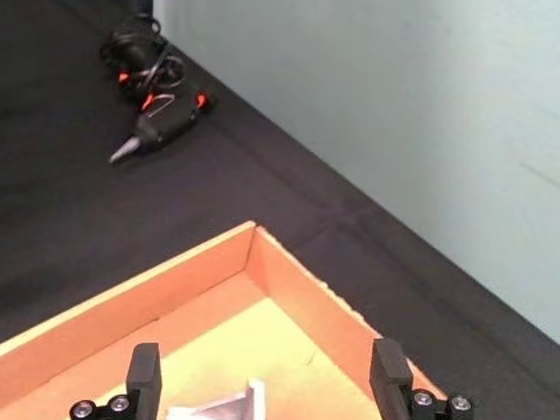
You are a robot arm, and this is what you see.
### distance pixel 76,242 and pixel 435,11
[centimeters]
Roughly 49.1 cm.

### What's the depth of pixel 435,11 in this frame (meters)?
It's about 0.611 m away.

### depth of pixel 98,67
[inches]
18.4 in or so.

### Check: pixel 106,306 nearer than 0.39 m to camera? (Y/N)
Y

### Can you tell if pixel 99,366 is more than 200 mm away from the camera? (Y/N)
Y

